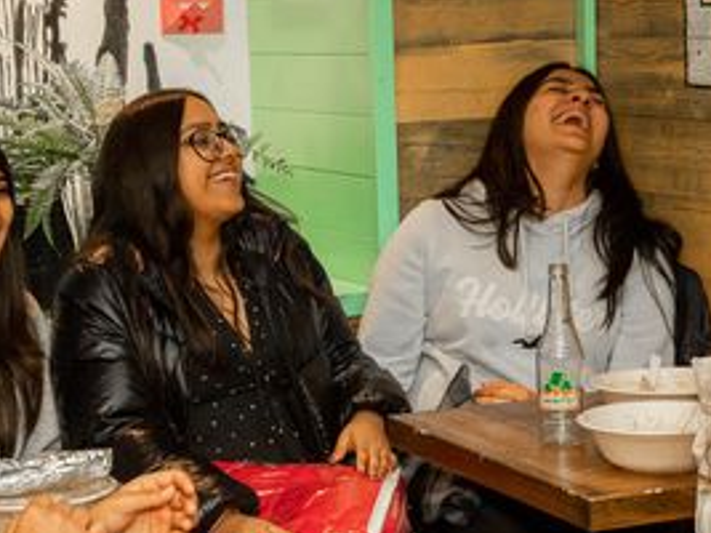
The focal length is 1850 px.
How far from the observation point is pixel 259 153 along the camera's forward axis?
15.7 feet

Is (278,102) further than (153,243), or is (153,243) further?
(278,102)

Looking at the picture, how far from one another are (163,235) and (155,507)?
3.73 feet

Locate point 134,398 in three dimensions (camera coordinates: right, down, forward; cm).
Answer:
(-41, 24, 342)

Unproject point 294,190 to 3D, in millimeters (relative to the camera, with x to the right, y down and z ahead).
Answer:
(-159, -196, 4798)

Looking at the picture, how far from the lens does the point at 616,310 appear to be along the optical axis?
12.7ft

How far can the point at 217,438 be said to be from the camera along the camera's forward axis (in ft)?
11.5

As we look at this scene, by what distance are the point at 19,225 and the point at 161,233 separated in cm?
75

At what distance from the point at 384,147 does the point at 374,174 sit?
0.23ft

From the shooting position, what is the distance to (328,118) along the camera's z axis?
14.9 feet

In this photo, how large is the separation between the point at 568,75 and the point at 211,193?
0.89 m

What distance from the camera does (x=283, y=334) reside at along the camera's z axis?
363 cm

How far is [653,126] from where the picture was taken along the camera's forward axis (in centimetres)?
432

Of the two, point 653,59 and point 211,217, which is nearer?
point 211,217

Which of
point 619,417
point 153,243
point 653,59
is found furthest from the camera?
point 653,59

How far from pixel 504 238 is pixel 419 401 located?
0.40 metres

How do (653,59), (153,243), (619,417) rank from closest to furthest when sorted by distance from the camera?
(619,417)
(153,243)
(653,59)

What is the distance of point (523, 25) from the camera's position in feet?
14.4

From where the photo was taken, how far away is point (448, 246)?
3.94 m

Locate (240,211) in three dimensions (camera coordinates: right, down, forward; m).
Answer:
(-0.23, -0.11, 3.69)

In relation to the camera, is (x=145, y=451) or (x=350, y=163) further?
(x=350, y=163)

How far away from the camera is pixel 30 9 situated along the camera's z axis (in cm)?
457

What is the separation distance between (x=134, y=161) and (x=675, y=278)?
118cm
